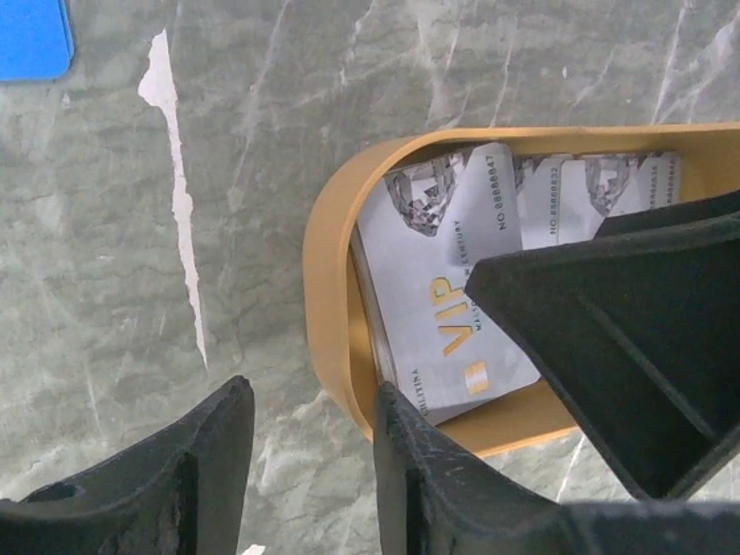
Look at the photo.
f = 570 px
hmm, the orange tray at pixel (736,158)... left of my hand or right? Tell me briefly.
My answer: right.

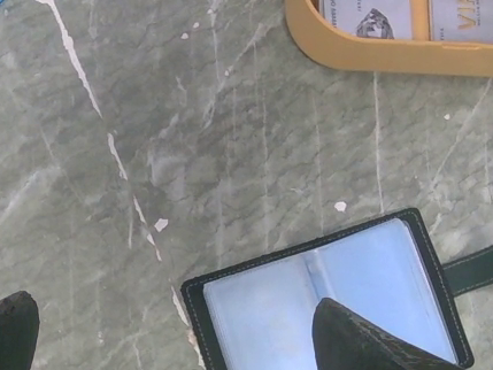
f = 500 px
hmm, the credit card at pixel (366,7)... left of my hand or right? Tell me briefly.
My answer: right.

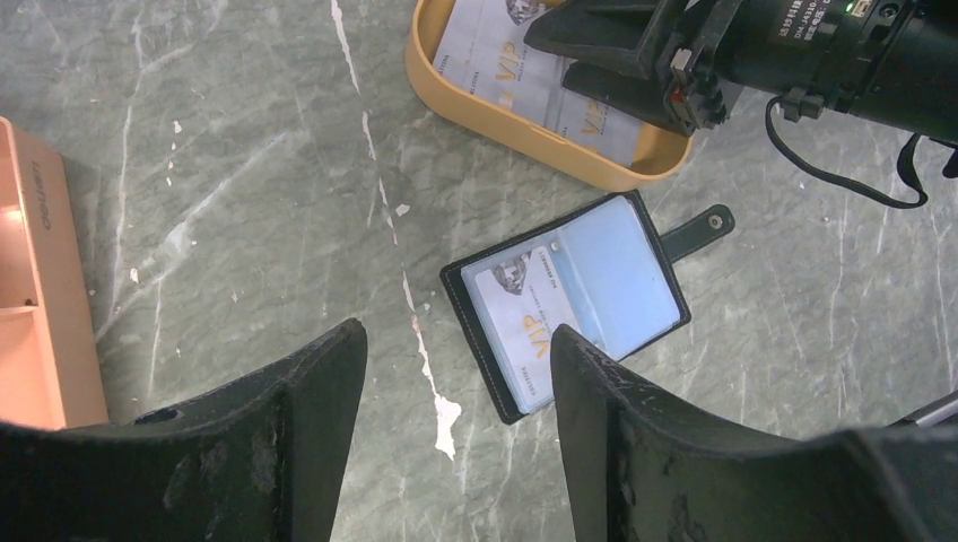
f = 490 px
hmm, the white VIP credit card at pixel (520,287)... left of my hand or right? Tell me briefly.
My answer: right.

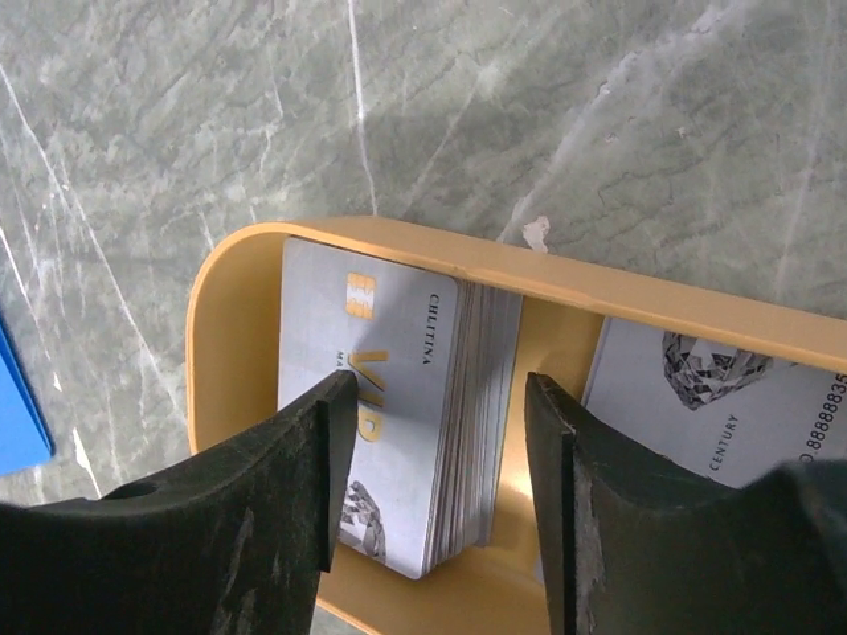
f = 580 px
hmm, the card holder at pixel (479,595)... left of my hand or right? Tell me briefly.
My answer: right.

